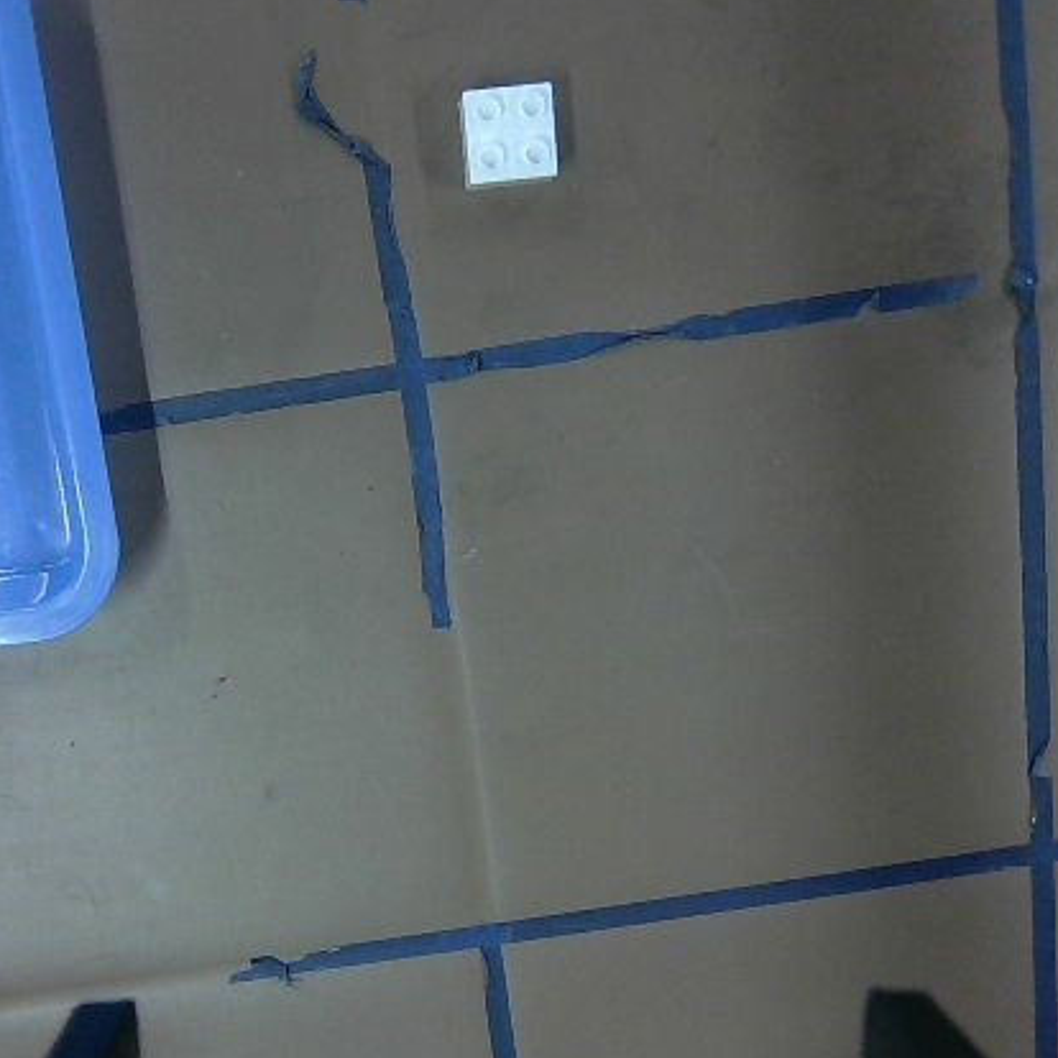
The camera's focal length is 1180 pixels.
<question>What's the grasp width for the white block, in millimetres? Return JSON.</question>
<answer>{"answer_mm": 33}</answer>
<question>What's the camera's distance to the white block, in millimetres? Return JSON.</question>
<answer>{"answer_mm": 422}</answer>
